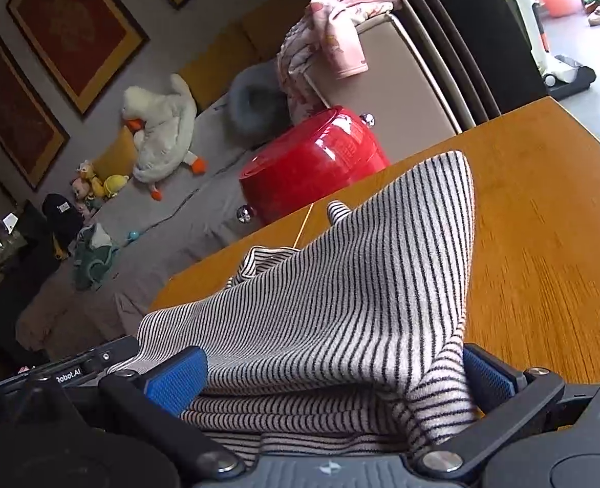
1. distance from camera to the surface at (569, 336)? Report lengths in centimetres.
12.0 centimetres or so.
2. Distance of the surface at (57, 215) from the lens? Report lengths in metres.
The camera is 2.212 metres from the surface at (57, 215).
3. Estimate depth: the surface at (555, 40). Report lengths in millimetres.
The camera is 1812 millimetres from the surface at (555, 40).
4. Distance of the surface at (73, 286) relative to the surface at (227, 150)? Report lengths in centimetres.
Roughly 130.4 centimetres in a straight line.
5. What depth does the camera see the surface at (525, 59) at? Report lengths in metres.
Close to 1.061 metres.
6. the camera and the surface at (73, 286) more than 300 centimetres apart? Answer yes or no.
No
